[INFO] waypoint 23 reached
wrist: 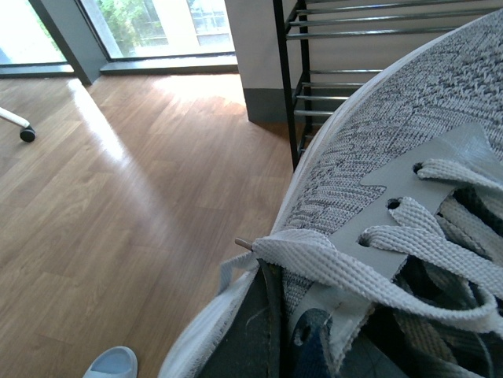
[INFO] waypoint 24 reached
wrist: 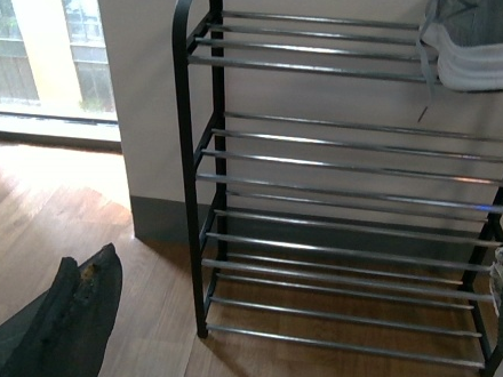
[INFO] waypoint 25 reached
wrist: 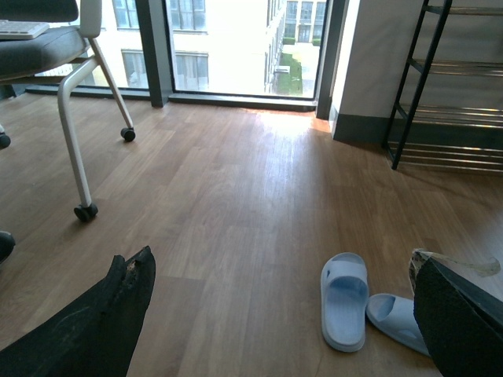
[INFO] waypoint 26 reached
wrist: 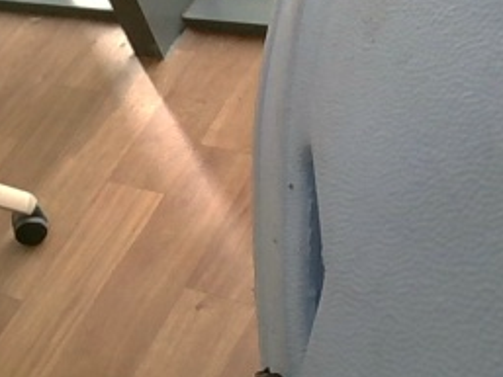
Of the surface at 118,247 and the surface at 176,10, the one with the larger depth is the surface at 176,10.
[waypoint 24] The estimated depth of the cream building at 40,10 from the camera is 1.262 m.
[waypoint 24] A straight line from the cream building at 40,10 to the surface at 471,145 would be 1.172 m long.
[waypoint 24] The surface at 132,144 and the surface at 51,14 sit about 0.663 m from each other.
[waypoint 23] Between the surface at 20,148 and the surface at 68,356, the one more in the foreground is the surface at 68,356.
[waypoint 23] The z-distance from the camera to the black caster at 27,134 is 1.180 m.
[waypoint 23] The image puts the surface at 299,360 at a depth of 0.064 m.
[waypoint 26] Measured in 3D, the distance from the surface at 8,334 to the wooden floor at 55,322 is 0.066 m.
